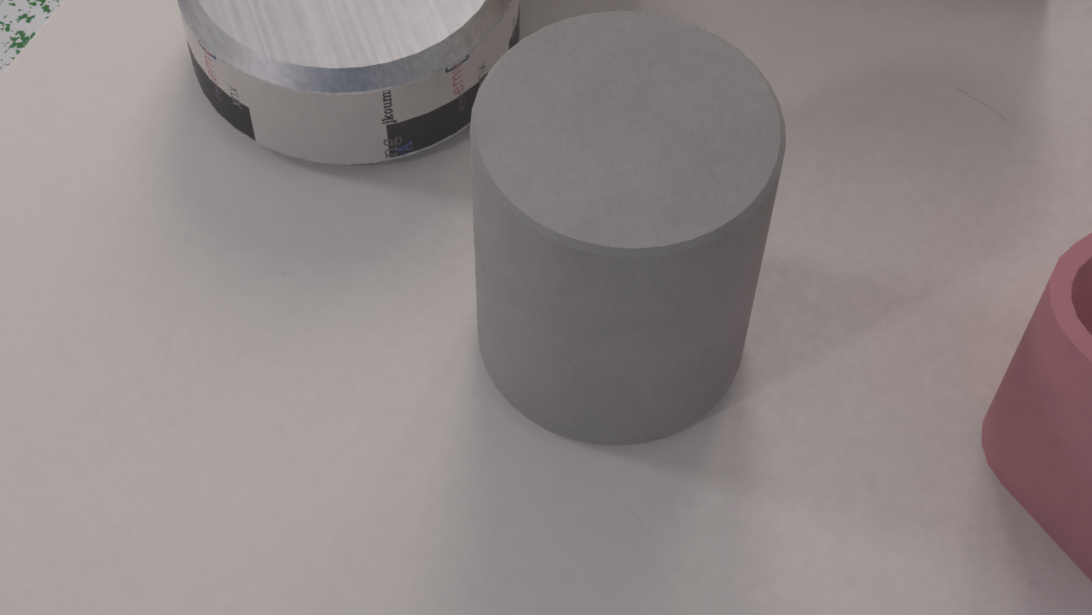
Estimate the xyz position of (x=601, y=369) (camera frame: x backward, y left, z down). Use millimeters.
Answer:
(-350, -12, 13)

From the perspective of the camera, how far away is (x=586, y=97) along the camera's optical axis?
1.098 feet

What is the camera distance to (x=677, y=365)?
352 millimetres

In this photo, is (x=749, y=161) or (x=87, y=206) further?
(x=87, y=206)

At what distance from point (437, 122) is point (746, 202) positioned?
0.115 metres

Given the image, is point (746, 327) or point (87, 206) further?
point (87, 206)

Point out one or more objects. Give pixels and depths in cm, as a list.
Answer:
- cylinder [620,221]: 31.8 cm

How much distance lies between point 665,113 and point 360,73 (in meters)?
0.091

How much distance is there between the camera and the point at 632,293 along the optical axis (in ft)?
1.067

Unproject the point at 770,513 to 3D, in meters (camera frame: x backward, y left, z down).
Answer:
(-0.369, -0.049, 0.045)

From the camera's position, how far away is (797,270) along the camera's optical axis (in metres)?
0.405

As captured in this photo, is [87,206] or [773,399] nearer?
[773,399]

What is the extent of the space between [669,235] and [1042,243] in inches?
5.33

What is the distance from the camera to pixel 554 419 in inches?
14.69

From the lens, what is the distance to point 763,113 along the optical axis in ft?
1.093

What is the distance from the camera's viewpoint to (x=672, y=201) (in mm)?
321

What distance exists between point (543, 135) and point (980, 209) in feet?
0.453

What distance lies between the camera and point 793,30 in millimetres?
447
